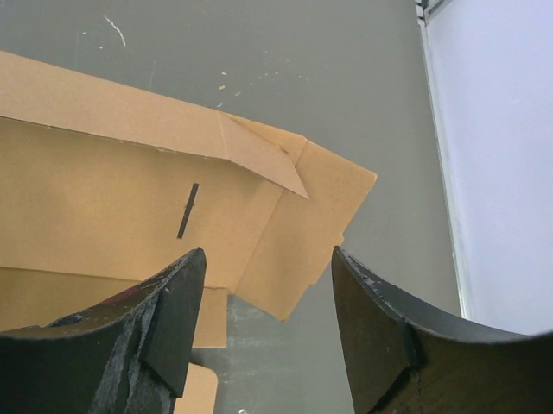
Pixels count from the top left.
Input: Which one is closer to the lens, pixel (214,280) or pixel (343,219), in this image?
Output: pixel (343,219)
Input: Distance of pixel (290,212) relative to pixel (214,280) (centimetres)? Round it.
Output: 11
Input: I need to know if pixel (497,97) is closer than 30 cm to the camera. (yes/no)
Output: No
Input: Estimate the distance from the camera to pixel (290,212). [centimetres] Round it.
Output: 28
Input: Estimate how far pixel (481,274) lies from pixel (528,50) in the physical scene. [centimetres] Round it.
Output: 30
Input: From where this photo was taken, how far away is pixel (481,274) (centimetres)? Round it.
Output: 46
Input: Between pixel (497,97) and pixel (328,31), what's the distance (centimetres)? Round it.
Output: 26
